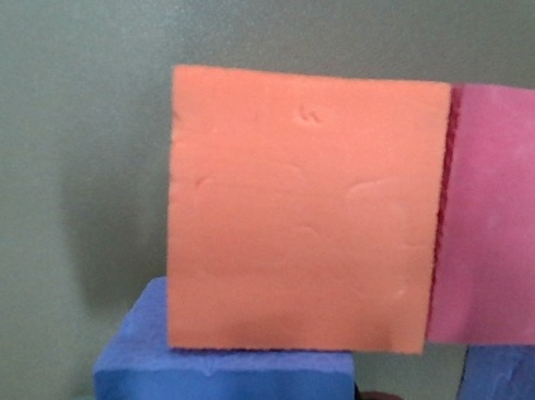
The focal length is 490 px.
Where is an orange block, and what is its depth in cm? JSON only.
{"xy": [307, 176], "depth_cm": 10.0}
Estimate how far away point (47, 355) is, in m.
0.168
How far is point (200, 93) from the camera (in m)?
0.097
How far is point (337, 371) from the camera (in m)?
0.105
